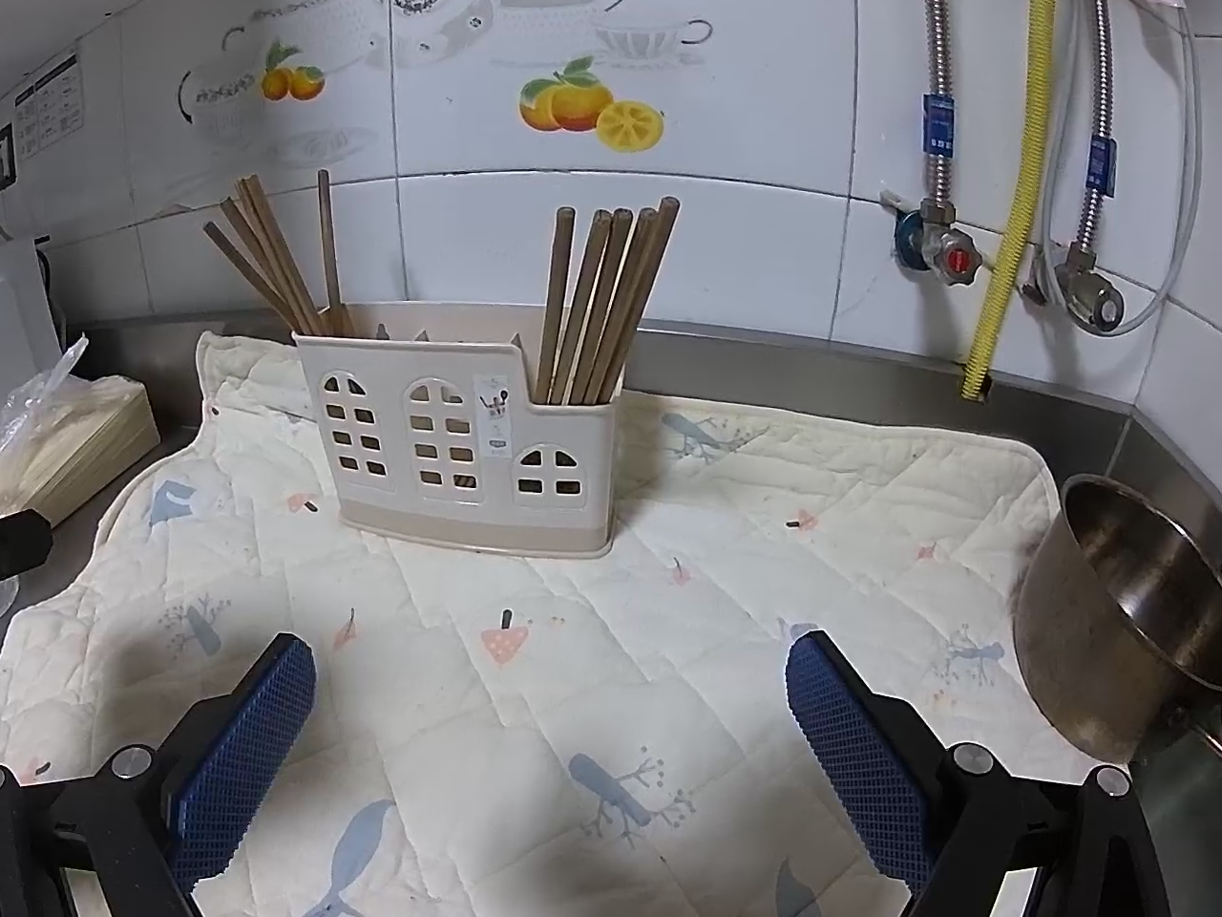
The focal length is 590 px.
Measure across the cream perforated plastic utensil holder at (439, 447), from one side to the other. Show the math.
True span ≈ 15.3 cm
Edge pixels: (449, 544), (458, 304)
Span in the image = √((458 − 449)² + (544 − 304)²) = 240 px
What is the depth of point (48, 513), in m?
0.386
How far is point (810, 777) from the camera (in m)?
0.228
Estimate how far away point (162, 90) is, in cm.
37.7
